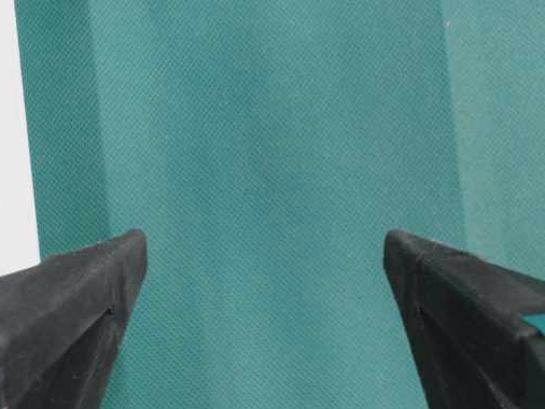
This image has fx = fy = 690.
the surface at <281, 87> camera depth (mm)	231
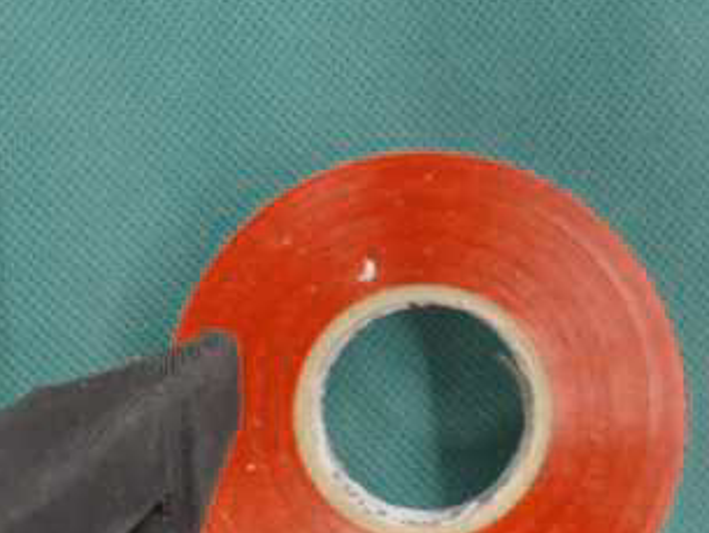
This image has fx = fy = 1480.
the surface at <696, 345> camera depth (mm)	227
